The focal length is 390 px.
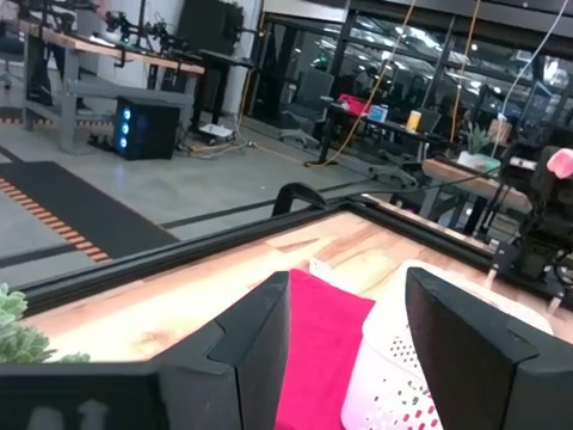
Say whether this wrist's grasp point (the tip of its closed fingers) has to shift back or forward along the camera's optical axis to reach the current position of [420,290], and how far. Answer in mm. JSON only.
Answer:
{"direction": "back", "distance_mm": 18}

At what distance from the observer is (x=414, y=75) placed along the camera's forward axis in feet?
15.492

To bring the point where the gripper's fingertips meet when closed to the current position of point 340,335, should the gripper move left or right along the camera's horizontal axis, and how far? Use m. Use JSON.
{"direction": "right", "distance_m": 0.042}

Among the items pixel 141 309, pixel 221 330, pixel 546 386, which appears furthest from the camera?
pixel 141 309

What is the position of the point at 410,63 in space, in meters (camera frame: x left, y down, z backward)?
(-1.542, -1.883, -4.730)

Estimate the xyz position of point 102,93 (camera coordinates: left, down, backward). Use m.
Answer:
(1.499, -0.988, -3.243)

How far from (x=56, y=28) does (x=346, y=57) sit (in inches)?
130.91

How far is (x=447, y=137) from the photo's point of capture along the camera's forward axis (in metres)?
4.312

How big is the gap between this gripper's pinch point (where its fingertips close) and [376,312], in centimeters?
21.5

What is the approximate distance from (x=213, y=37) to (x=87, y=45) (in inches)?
59.84

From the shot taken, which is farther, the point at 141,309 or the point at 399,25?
the point at 399,25

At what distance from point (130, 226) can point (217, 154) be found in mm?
2123

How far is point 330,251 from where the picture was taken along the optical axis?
0.617m

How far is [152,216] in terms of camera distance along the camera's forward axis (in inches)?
99.55

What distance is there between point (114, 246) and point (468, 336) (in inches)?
88.11

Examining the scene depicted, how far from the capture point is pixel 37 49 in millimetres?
3396

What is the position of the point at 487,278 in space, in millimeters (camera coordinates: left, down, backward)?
(-369, 117, -683)

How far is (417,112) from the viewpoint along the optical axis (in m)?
4.439

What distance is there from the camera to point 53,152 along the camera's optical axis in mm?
3120

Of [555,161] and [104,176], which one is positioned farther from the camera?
[104,176]

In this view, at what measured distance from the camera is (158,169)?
3.416 meters

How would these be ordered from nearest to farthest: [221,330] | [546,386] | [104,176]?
[546,386], [221,330], [104,176]

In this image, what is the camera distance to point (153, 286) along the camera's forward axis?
16.40 inches

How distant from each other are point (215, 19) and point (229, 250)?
154.76 inches

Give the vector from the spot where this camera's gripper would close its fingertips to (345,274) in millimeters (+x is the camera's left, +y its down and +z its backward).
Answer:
(-69, 66, -449)

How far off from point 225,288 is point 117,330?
0.427ft
